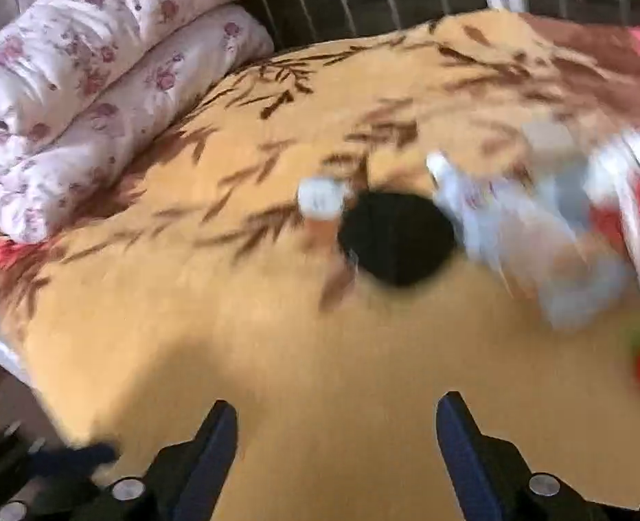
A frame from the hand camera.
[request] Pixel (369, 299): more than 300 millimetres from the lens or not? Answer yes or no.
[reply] no
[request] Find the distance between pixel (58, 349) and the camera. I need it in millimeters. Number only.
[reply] 295
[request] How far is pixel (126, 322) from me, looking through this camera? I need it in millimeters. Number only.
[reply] 286
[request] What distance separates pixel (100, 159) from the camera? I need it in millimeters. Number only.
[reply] 518
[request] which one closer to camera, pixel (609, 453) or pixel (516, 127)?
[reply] pixel (609, 453)
